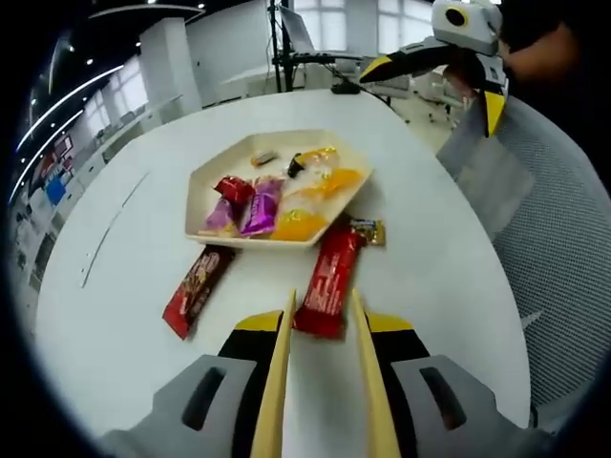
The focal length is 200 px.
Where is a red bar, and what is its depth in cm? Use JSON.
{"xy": [327, 281], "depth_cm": 14.1}
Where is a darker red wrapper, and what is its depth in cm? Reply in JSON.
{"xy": [196, 286], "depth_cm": 14.0}
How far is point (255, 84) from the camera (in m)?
1.618
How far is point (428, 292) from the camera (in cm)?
14.2
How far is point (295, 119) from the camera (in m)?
0.389
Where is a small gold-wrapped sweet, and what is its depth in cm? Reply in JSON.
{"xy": [368, 231], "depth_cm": 17.6}
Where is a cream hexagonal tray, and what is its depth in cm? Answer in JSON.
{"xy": [205, 186], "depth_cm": 22.8}
